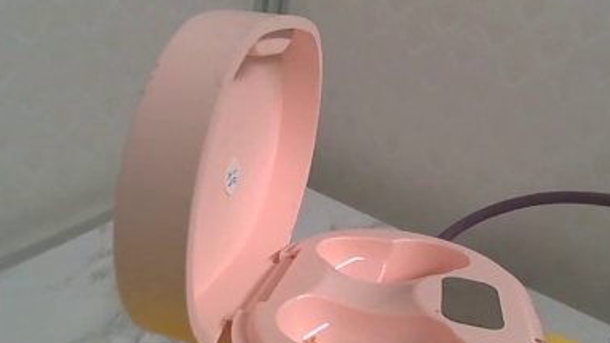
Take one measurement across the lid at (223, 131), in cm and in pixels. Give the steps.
True span ~ 3.7 cm
Endpoints: (173, 335), (253, 13)
Apparent span = sqrt((253 - 173)**2 + (335 - 13)**2) = 332 px
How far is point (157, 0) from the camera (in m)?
0.69
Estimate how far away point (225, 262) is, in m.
0.09
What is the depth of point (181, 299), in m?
0.06
